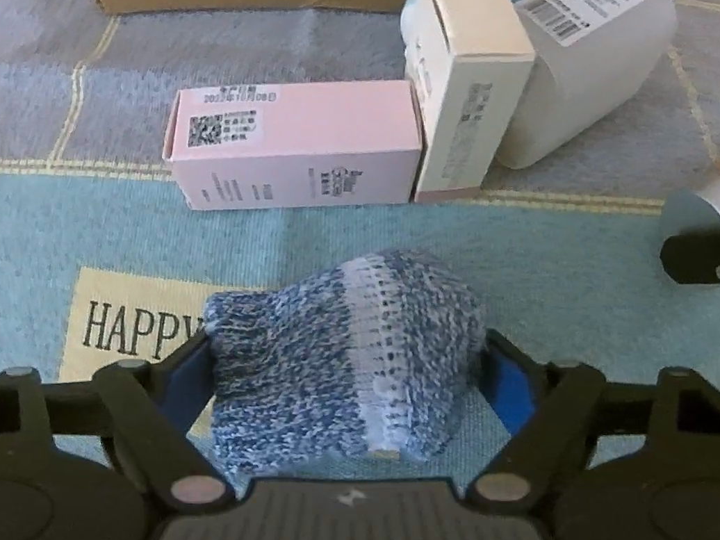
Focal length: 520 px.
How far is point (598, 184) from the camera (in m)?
0.192
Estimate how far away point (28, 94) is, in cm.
20.3
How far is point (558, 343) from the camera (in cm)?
16.3
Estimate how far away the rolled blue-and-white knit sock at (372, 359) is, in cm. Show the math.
Real size ≈ 7.1 cm
Edge pixels: (213, 377), (485, 347)
Size in the image = √((485 - 213)² + (377 - 347)²) = 274 px
Distance = focal length × real size / size in the image = 520 × 7.1 / 274 = 13.5 cm
